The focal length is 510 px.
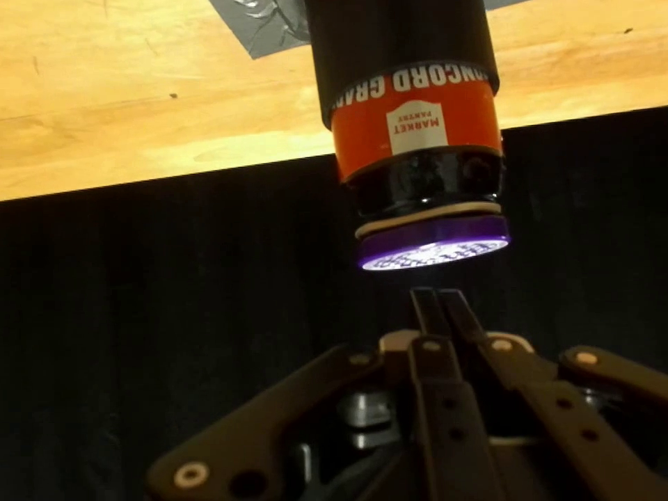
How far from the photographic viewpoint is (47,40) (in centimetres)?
26.1

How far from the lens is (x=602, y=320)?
0.713 meters

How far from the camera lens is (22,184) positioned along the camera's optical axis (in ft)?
1.467

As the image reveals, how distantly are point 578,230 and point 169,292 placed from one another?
59.3 centimetres

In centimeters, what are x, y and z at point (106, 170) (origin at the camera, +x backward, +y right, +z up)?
(-44.3, -19.5, 6.9)

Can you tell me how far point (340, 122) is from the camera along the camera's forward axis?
21.3cm

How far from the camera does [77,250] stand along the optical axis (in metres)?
0.737

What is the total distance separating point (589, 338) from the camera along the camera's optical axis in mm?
704

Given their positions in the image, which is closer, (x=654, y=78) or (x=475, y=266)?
(x=654, y=78)

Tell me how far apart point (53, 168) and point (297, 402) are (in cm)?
40.1

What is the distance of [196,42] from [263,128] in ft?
0.420

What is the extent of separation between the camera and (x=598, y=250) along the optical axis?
72.9cm

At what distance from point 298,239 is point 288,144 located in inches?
11.80

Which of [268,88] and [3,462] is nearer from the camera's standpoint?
[268,88]

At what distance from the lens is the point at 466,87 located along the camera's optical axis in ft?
0.665

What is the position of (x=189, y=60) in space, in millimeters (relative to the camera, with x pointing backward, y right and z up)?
(-296, -83, 109)

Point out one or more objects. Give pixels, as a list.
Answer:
- tan rubber band [401, 222]

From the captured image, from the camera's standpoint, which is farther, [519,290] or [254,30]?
[519,290]
